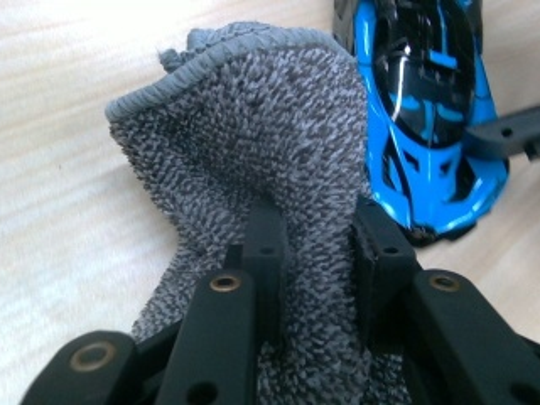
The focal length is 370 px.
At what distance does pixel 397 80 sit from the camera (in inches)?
5.39

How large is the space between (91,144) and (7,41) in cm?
5.2

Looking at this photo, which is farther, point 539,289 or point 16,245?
point 539,289

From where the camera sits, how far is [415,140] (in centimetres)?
13.1

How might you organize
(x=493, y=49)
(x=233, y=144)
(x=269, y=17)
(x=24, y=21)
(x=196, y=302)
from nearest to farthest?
(x=196, y=302), (x=233, y=144), (x=24, y=21), (x=269, y=17), (x=493, y=49)

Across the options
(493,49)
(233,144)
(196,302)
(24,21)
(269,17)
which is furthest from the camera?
(493,49)

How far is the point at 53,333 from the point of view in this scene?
105 mm

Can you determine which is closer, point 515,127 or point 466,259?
point 515,127

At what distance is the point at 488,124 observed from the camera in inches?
4.53

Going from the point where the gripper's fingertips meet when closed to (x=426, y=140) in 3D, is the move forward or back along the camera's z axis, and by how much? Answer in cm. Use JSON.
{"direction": "forward", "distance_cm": 1.9}

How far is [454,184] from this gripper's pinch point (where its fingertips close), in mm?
60

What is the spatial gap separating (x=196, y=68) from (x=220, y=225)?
3.7 cm

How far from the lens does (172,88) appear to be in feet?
0.28

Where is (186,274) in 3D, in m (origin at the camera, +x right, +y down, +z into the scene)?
(-0.022, 0.019, 0.096)

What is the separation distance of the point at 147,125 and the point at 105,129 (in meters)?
0.05

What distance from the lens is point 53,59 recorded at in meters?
0.14

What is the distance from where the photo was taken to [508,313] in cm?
14.1

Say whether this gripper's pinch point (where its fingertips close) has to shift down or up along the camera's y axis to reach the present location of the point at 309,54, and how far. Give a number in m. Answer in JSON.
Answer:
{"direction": "up", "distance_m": 0.040}

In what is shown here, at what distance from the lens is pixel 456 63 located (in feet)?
0.45

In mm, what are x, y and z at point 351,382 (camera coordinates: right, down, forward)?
(16, 36, 72)

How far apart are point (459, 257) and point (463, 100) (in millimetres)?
63

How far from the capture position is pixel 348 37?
0.15m

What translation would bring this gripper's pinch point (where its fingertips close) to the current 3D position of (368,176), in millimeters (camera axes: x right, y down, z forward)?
(22, -17, 13)

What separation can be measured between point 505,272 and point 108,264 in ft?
0.50

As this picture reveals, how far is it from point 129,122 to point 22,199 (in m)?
0.05

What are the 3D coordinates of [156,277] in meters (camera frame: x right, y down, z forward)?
(-0.036, 0.024, 0.117)

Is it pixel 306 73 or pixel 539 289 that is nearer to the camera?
pixel 306 73
